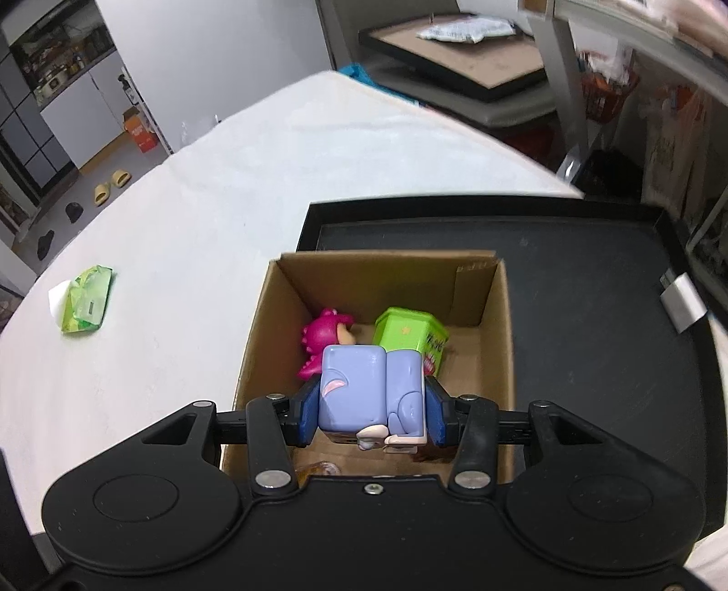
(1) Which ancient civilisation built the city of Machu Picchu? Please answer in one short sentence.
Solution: Machu Picchu was built by the Inca civilisation.
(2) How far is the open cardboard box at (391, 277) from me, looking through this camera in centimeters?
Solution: 21.7 cm
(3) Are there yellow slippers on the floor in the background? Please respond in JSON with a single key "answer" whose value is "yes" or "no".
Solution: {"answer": "yes"}
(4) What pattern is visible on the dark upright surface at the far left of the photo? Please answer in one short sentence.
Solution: It has a grid pattern of lines dividing it into dark panels.
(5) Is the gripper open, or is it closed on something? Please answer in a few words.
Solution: Closed on a bluish-purple object
